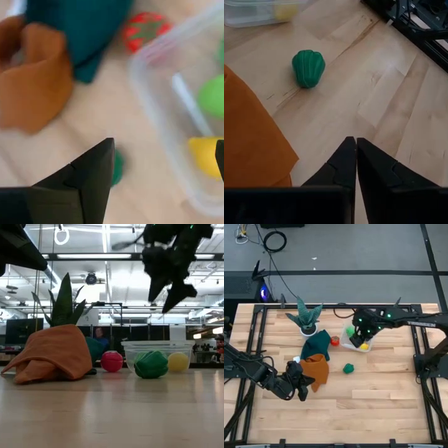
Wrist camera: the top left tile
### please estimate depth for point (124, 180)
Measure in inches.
11.0 inches

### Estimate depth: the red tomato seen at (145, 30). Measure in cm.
21.9 centimetres

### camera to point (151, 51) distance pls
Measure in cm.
19.8 centimetres

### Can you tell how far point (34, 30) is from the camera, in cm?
29.6 centimetres

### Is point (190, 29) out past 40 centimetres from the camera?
no

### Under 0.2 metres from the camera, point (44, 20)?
no

